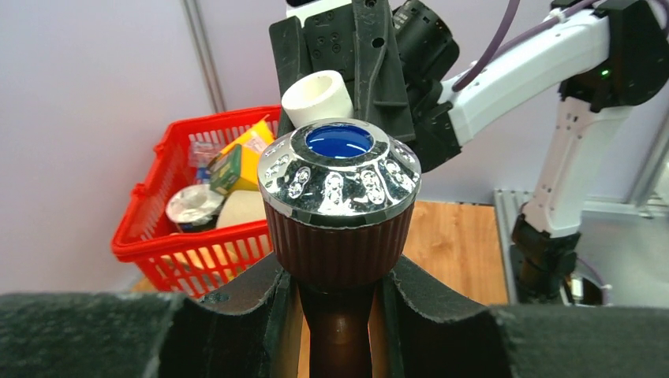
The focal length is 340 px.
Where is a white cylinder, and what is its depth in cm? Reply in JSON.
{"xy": [316, 98], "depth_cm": 16.5}
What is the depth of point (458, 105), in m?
0.34
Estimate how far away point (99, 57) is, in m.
0.61
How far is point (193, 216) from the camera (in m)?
0.55
